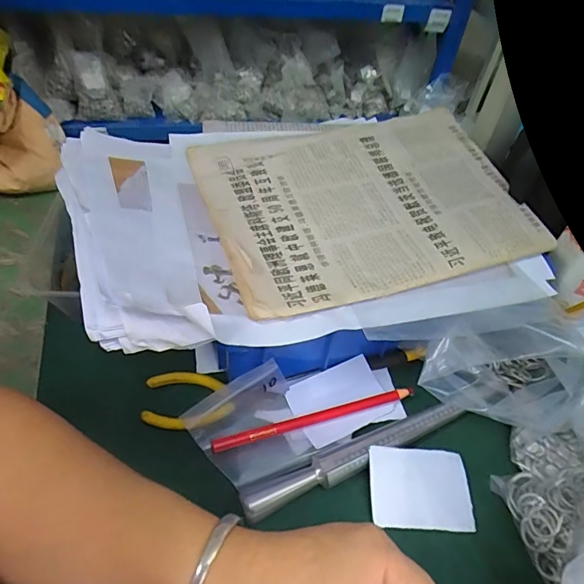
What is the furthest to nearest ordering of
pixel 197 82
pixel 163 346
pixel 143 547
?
1. pixel 197 82
2. pixel 163 346
3. pixel 143 547

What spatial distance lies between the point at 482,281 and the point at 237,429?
22.1cm

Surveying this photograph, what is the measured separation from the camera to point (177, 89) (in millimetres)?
1810

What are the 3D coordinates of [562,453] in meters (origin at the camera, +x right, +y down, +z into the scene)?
(0.206, 0.123, 0.340)

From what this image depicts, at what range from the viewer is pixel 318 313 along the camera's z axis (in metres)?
0.314

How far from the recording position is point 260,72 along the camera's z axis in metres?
1.608

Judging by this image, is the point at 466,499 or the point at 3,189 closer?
the point at 466,499

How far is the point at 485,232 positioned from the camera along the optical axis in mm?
370

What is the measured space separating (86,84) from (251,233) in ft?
7.188

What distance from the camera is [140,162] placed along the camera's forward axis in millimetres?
394

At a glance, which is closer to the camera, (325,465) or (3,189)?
(325,465)

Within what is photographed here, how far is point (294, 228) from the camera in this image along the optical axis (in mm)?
360

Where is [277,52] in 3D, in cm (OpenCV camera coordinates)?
(-5.0, -82.0, 153.0)

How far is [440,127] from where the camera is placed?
44.3cm

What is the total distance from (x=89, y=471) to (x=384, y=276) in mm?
231

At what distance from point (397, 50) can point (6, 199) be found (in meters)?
1.663

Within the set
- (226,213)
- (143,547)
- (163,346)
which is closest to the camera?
(143,547)

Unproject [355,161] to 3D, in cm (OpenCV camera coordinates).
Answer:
(5.8, -11.9, 41.0)

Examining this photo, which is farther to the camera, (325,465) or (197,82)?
(197,82)

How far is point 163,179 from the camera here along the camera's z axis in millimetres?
387

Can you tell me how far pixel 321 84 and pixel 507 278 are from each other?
1551 mm

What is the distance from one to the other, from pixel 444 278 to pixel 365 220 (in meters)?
0.079

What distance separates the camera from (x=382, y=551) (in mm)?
200
